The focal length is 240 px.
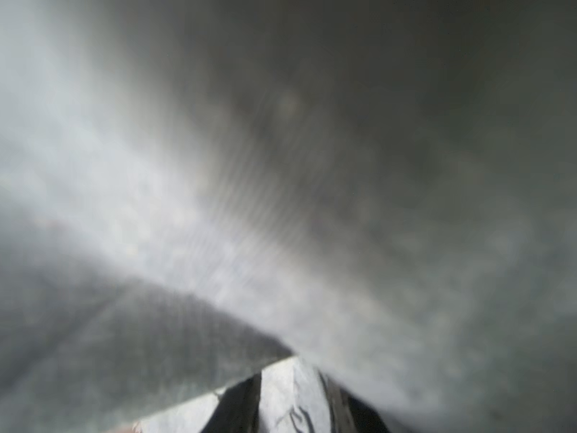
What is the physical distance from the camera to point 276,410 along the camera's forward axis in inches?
5.08

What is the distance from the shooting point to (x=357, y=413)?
62mm

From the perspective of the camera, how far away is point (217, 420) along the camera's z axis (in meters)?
0.061

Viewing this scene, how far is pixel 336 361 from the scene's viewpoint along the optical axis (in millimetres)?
74

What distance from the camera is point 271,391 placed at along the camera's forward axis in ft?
0.442

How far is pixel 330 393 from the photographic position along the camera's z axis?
83 mm
